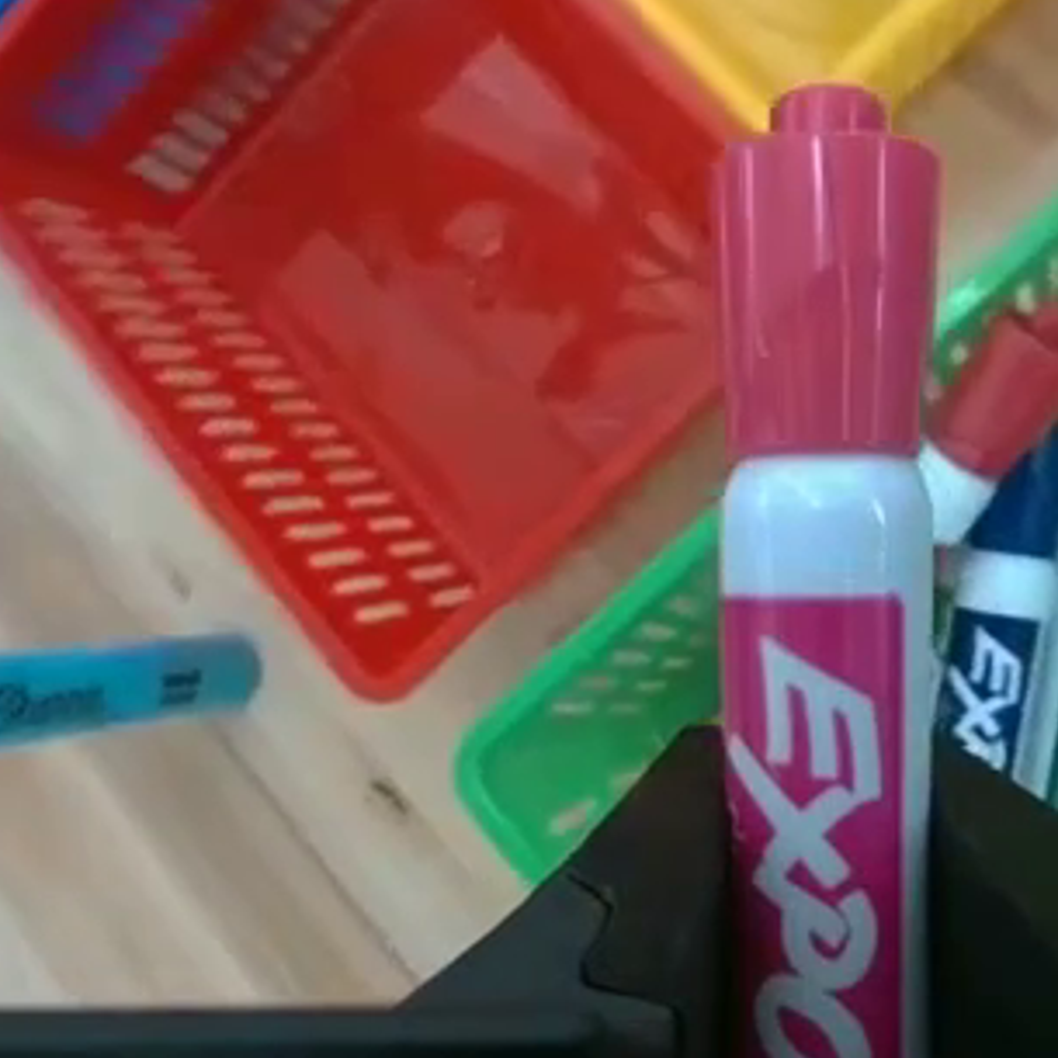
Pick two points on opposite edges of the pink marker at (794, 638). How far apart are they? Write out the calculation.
Physical span ≈ 1.5 cm
Edges: (723, 638), (927, 638)
Span in the image = 927 - 723 = 204 px
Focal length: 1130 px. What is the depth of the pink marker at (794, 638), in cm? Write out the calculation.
Distance from the camera = focal length × physical span / span in the image = 1130 × 1.5 / 204 = 8.3 cm
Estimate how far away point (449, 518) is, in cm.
25.0
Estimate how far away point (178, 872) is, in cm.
27.0
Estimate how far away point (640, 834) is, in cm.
8.1
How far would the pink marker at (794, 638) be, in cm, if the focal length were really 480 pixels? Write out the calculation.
Distance from the camera = focal length × physical span / span in the image = 480 × 1.5 / 204 = 3.5 cm
